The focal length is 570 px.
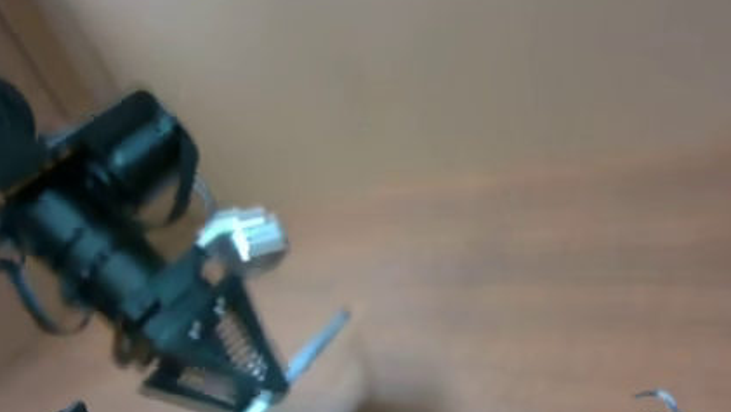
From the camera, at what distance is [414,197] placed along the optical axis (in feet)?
2.32

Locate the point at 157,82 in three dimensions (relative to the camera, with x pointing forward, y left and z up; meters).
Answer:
(0.946, 0.346, 0.205)

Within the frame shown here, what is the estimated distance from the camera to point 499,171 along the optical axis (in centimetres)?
66.7

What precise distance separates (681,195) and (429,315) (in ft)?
0.76

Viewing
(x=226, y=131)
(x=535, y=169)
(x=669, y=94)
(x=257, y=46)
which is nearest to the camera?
(x=669, y=94)

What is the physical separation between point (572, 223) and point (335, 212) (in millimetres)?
356

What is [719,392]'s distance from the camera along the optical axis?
11.56 inches

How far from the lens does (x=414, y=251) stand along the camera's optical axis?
22.84 inches

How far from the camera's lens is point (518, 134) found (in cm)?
66.2

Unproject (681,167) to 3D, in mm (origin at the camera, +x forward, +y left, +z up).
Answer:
(503, -283, 34)

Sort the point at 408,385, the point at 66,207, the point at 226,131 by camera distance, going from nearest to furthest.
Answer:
the point at 66,207 < the point at 408,385 < the point at 226,131

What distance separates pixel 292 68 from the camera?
77.9 centimetres

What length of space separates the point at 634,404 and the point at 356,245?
1.261 ft

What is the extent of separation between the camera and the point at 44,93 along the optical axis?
92.5cm

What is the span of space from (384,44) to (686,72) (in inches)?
12.81

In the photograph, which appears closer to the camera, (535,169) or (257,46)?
(535,169)

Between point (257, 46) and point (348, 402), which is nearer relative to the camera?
point (348, 402)

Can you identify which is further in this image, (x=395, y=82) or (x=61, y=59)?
(x=61, y=59)

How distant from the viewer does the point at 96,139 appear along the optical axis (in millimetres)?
357

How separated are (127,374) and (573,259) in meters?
0.49

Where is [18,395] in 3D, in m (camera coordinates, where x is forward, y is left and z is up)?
(0.701, 0.442, -0.241)

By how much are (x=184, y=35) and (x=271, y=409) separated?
0.61 m

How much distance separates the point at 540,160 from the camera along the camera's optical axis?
0.64 meters
